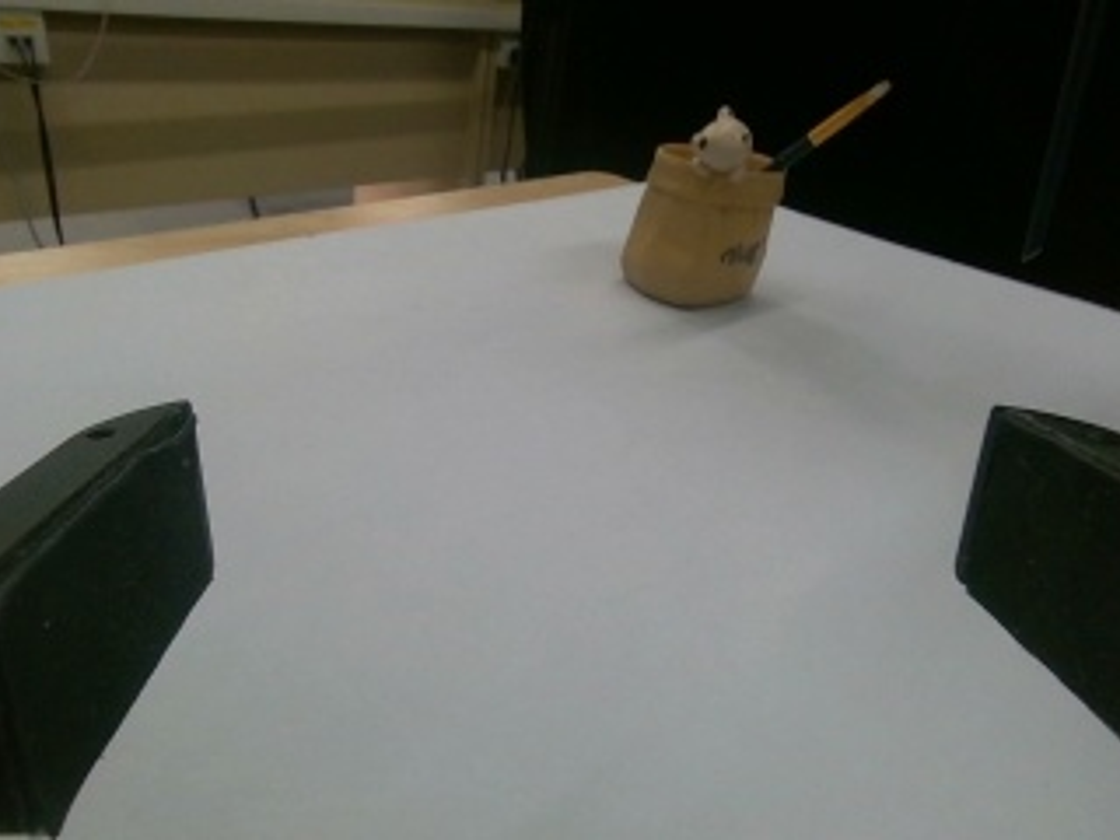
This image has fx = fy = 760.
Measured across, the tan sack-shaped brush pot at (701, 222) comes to 0.07m.
